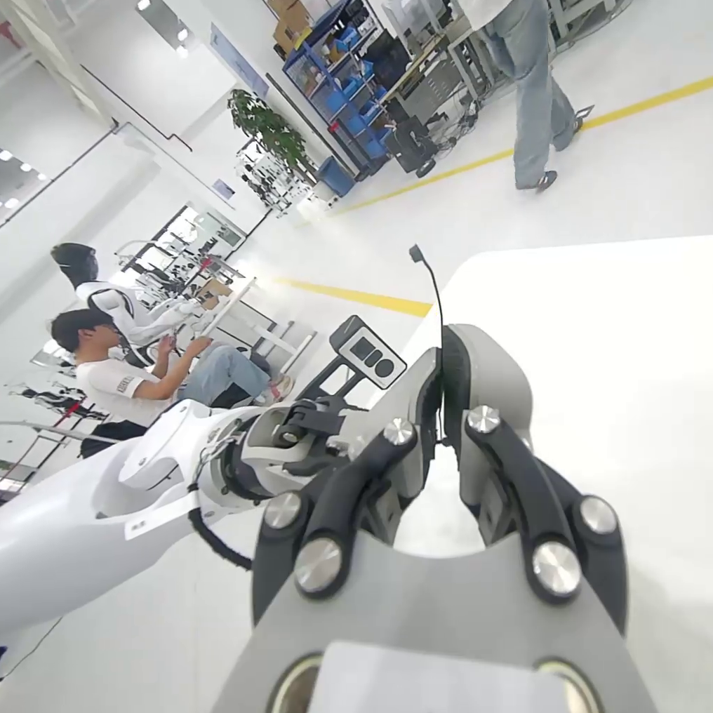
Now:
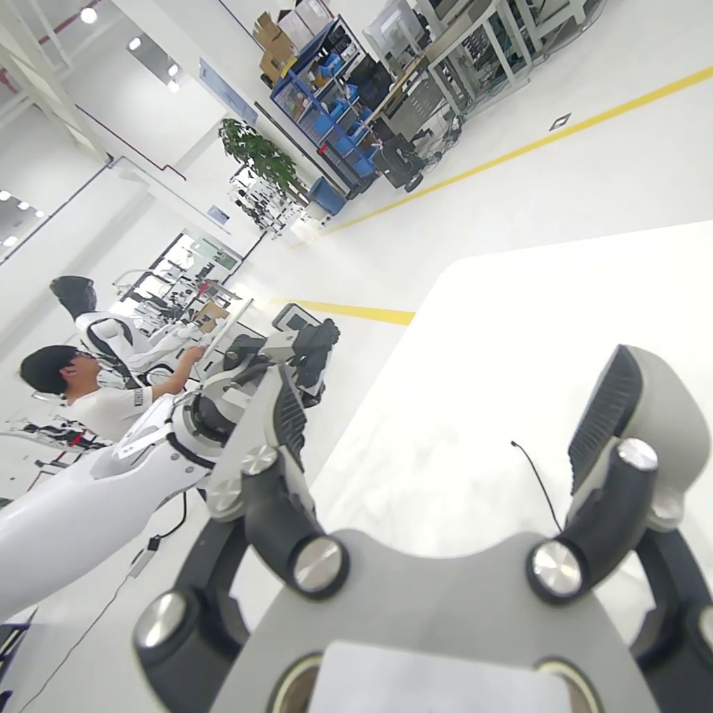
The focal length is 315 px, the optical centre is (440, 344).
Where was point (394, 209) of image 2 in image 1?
[404, 194]
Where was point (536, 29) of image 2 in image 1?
[563, 14]
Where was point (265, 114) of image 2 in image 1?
[276, 86]
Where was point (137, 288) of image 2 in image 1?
[139, 259]
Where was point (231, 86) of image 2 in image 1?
[242, 55]
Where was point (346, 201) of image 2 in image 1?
[355, 183]
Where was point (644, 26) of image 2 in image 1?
[676, 18]
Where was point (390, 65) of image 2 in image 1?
[408, 43]
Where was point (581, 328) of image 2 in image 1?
[616, 337]
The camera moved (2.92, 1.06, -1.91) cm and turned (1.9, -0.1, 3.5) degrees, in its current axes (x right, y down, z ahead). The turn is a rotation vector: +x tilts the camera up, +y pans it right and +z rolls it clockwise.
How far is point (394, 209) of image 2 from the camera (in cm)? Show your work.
In image 1: (404, 194)
Lens distortion: small
Without the rotation = (404, 194) rotated by (-1.9, 0.1, -3.5) degrees = (396, 209)
Disparity in x = 396 - 394 = 2 px, too small to triangulate
Depth ≈ 350.3 cm
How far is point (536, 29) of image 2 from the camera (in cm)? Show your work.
In image 1: (563, 14)
Lens distortion: small
Without the rotation = (563, 14) rotated by (-1.9, 0.1, -3.5) degrees = (540, 28)
Disparity in x = 540 - 536 = 4 px, too small to triangulate
Depth ≈ 292.3 cm
